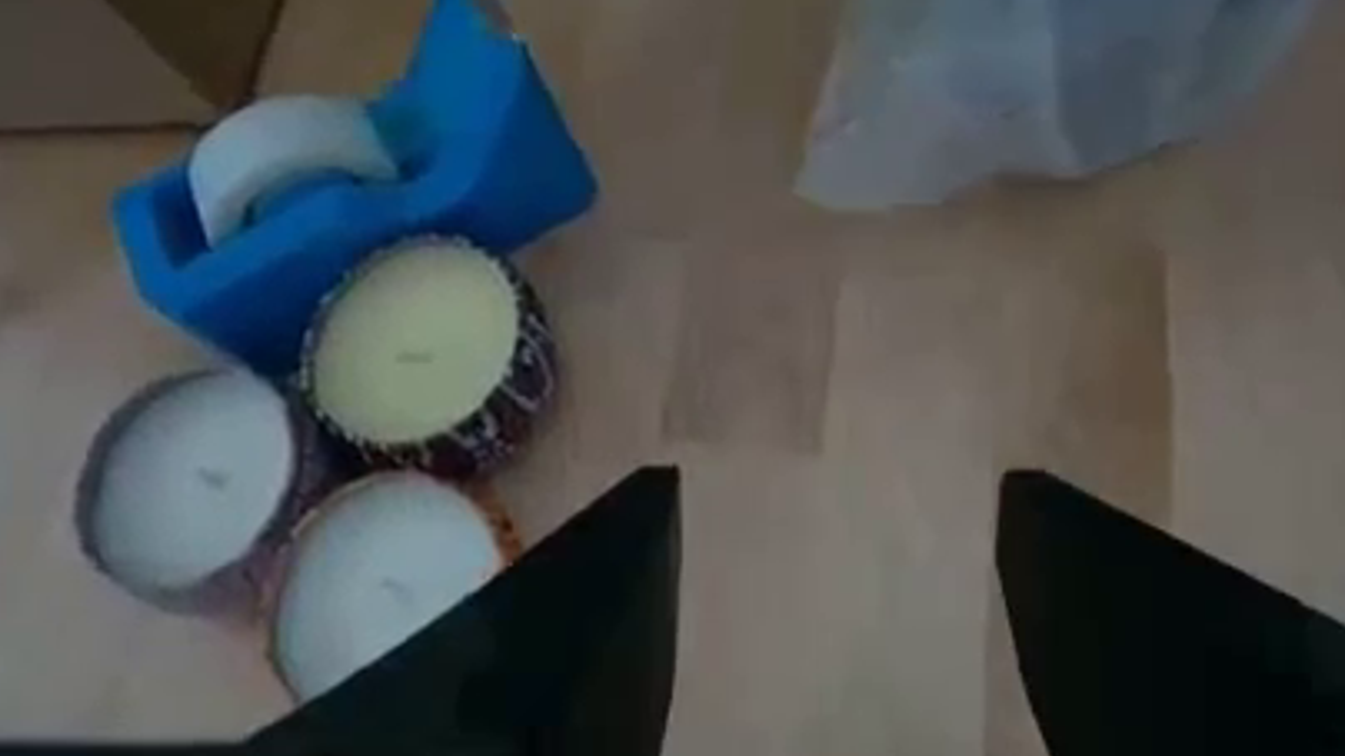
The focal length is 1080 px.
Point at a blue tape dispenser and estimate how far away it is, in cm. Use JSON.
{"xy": [381, 164], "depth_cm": 28.5}
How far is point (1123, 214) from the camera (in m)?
0.292
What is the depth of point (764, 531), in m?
0.271
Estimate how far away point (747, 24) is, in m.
0.337
